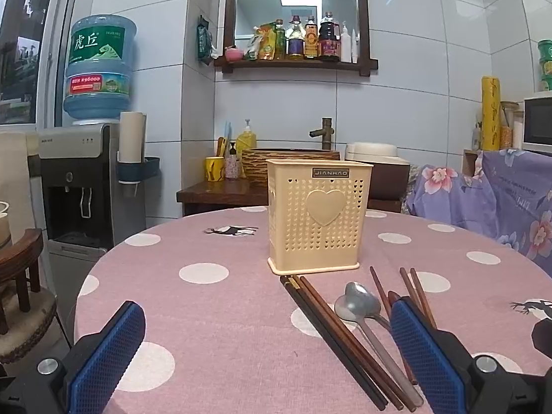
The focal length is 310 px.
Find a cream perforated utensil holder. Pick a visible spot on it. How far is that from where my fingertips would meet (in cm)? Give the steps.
Where the fingertips would meet: pixel (266, 294), depth ≈ 13.1 cm
Cream perforated utensil holder: pixel (317, 200), depth ≈ 40.8 cm
Ahead = object depth − fingertip depth = 40.8 − 13.1 = 27.7 cm
Right of the fingertips ≈ 6.8 cm
Down from the fingertips ≈ -5.4 cm
Distance = √(ahead² + right² + down²) = √(27.7² + 6.8² + (-5.4)²) = 29.0 cm
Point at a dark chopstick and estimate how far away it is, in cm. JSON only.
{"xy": [298, 297], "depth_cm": 35.6}
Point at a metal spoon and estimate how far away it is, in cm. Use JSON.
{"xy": [359, 306], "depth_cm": 32.4}
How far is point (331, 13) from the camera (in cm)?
122.6
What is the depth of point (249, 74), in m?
1.40
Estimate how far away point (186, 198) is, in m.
1.08
